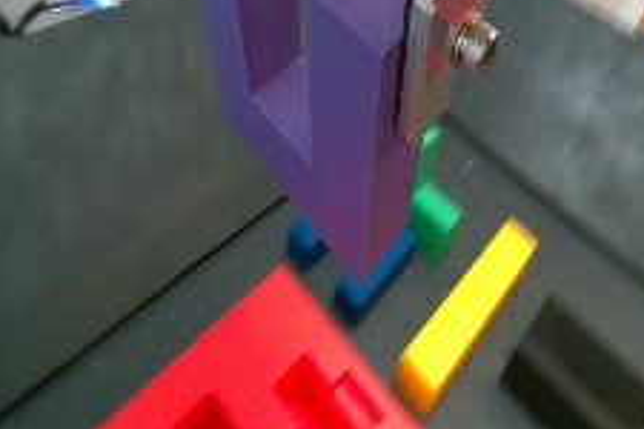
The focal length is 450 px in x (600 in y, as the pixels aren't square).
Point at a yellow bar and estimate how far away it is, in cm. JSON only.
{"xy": [439, 353], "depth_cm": 40.4}
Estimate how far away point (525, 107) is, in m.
0.632
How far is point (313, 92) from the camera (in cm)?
14.6
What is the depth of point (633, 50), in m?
0.589
